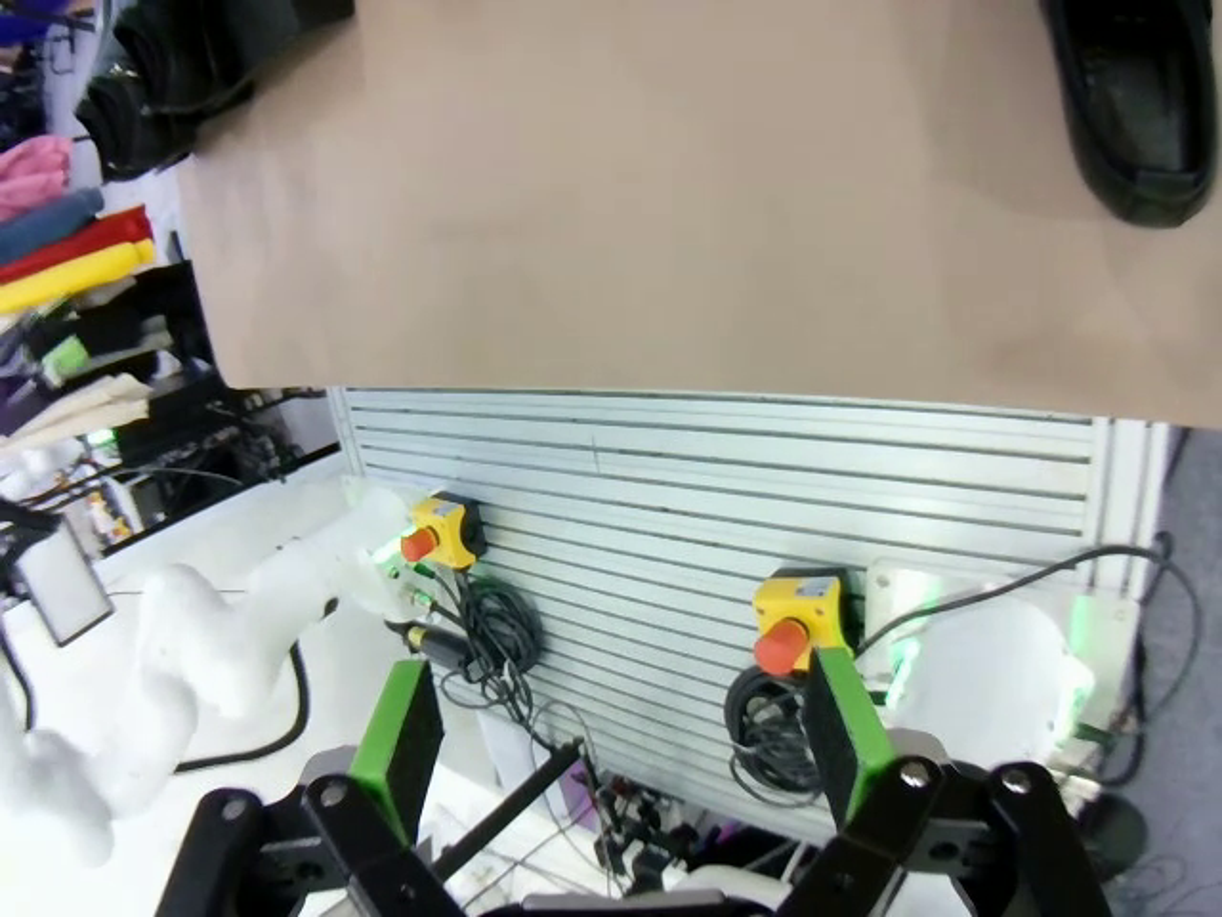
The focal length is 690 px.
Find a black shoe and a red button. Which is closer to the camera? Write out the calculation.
Black shoe: pixel (1135, 58), depth ≈ 21.6 cm
Red button: pixel (778, 650), depth ≈ 55.2 cm
Depths: 21.6 < 55.2
Closer to the camera: black shoe
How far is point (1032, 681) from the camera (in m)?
0.43
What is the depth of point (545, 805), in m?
1.00
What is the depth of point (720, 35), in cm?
34.6
